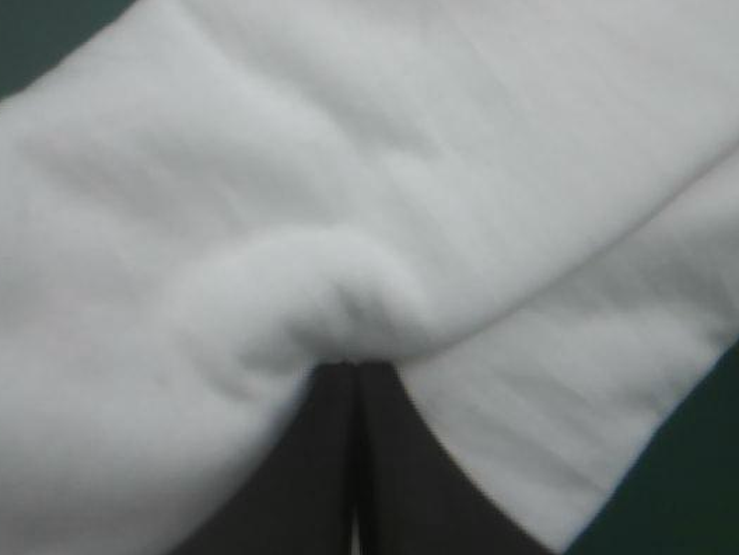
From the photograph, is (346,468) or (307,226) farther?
(307,226)

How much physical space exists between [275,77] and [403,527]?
74 millimetres

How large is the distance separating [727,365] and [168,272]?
0.390 ft

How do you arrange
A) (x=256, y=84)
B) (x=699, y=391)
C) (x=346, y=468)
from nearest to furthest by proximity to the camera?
(x=346, y=468), (x=256, y=84), (x=699, y=391)

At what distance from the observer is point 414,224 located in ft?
0.390

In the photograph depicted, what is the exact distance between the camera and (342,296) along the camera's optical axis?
4.48 inches

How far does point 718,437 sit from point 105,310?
12.8 cm

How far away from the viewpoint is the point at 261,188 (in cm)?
11.3

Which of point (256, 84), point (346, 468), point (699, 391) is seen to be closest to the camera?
point (346, 468)

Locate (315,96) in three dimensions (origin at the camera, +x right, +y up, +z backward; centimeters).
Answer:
(-0.9, 3.1, -11.6)

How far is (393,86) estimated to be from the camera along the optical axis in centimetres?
11.9

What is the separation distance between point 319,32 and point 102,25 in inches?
1.46

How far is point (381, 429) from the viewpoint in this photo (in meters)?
0.094

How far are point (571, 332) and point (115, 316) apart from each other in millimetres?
82

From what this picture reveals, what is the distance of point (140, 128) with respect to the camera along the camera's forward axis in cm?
10.7

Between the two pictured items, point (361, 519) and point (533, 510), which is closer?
point (361, 519)

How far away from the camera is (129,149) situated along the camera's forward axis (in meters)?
0.107

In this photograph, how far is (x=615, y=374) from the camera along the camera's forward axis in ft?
0.446

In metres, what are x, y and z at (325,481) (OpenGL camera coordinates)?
(-0.005, -0.024, -0.082)

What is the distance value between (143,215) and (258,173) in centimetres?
1.9

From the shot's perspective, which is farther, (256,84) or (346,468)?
(256,84)

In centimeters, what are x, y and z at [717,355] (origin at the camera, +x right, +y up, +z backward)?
(7.2, -1.6, -14.7)

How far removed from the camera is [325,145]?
11.6 centimetres
